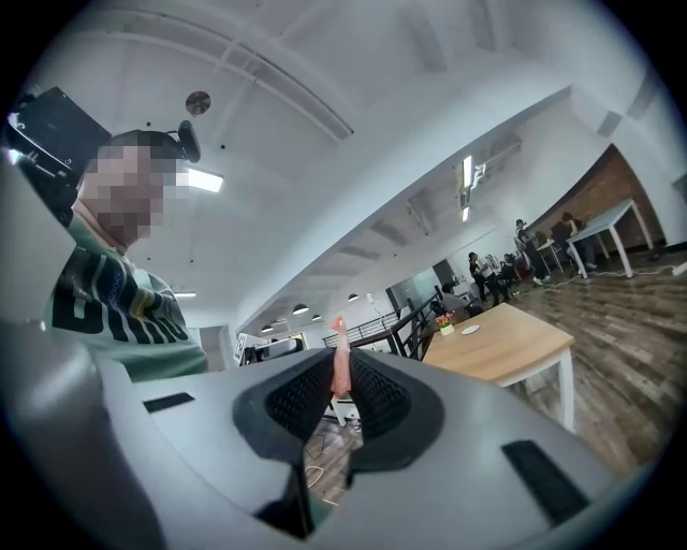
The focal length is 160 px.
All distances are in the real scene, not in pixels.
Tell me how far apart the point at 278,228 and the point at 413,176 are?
240.3 centimetres

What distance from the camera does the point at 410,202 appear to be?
3860 mm

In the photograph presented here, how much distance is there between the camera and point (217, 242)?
3055mm

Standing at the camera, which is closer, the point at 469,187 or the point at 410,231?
the point at 469,187

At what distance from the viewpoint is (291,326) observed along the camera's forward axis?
7377 mm

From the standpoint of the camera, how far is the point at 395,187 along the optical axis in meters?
1.501

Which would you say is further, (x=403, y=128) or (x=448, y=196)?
(x=448, y=196)

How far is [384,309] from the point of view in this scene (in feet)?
26.077

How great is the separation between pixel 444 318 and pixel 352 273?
698.4 centimetres

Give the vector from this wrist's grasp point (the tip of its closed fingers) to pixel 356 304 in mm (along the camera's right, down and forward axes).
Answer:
(642, 1811, 8652)

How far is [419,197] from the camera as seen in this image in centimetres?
390.5

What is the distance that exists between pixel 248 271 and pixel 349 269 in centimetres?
462.0

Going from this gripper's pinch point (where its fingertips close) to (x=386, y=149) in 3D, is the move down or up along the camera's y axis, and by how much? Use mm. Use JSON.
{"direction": "up", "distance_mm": 1436}

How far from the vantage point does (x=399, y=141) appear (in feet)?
4.847

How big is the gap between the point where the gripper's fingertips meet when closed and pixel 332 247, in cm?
195.3

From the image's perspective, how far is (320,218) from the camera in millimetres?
2168

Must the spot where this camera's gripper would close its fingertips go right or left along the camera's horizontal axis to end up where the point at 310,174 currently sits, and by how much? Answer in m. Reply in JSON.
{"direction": "left", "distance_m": 0.540}

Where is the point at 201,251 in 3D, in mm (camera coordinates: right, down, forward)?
(-3366, -436, 3043)

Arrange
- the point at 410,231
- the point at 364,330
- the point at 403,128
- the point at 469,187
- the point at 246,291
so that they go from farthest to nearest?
the point at 364,330, the point at 410,231, the point at 246,291, the point at 469,187, the point at 403,128

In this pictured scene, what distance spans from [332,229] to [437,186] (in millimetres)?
3490

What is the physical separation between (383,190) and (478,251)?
6352 mm

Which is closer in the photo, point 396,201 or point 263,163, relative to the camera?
point 396,201

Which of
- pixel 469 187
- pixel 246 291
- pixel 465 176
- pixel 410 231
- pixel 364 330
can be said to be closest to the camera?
pixel 465 176

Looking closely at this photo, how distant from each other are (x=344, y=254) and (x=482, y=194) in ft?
17.494

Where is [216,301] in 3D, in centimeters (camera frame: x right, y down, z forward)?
(-381.1, 90.9, 401.0)

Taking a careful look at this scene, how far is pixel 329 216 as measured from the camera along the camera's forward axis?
206.3 centimetres

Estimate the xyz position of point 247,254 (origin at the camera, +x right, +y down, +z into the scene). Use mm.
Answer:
(-2483, -419, 3742)
